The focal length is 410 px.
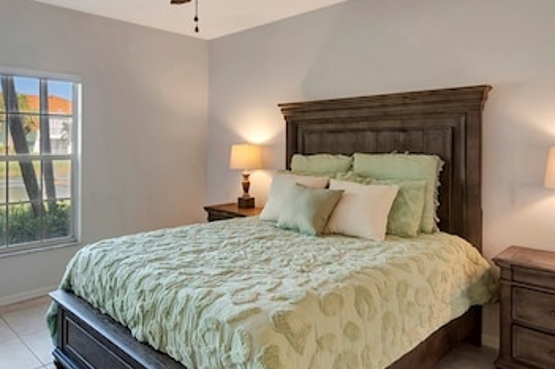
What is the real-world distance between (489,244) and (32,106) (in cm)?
400

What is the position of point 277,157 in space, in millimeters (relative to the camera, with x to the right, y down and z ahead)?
(-32, -311, 4434)

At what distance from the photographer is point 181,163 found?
15.8 ft

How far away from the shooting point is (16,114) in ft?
11.4

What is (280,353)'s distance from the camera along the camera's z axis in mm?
1549

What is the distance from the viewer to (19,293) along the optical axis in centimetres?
355

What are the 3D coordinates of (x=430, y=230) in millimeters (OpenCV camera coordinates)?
(1067, 305, 3161)

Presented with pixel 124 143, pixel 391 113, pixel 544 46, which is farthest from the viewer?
pixel 124 143

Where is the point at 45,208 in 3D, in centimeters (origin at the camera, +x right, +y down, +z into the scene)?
(-227, 22, 375)

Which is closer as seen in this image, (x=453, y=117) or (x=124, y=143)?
(x=453, y=117)

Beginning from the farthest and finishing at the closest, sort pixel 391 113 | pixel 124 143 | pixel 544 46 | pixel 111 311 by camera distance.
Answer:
pixel 124 143
pixel 391 113
pixel 544 46
pixel 111 311

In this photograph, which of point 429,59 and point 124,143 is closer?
point 429,59

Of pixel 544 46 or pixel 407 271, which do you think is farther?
pixel 544 46

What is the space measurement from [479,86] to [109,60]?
3.34 meters

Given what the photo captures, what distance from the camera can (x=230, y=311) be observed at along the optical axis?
1671 millimetres

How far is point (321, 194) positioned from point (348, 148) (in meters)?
0.88

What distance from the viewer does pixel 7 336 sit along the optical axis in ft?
9.53

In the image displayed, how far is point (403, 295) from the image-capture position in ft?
7.44

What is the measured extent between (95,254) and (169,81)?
274cm

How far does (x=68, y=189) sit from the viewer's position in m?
3.88

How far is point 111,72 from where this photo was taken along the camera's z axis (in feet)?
13.1

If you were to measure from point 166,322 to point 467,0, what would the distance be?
3031 millimetres

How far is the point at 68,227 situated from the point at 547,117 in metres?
4.08
